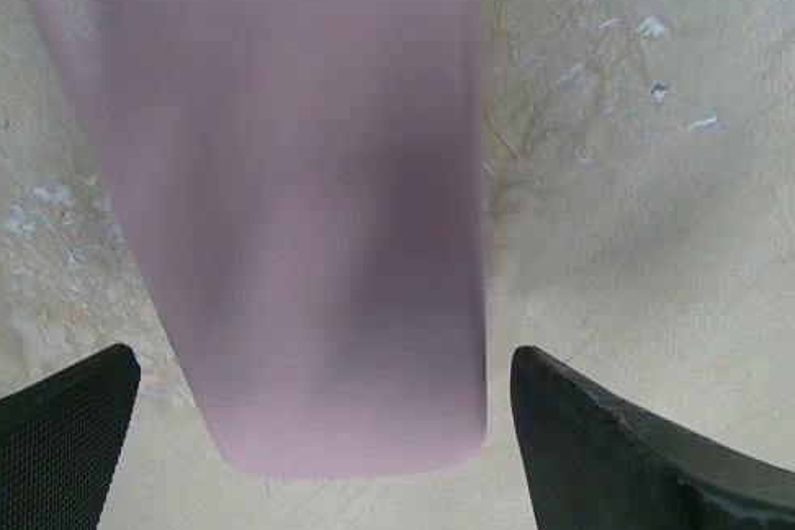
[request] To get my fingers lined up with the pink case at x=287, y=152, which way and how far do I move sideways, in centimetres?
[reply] 0.4 to the left
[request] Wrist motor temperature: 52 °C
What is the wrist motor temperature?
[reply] The wrist motor temperature is 52 °C.
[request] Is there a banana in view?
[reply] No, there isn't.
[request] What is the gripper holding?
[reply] Nothing that can be seen
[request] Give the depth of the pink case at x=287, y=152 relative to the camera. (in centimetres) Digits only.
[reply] 10.8
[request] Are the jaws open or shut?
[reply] The jaws are open.
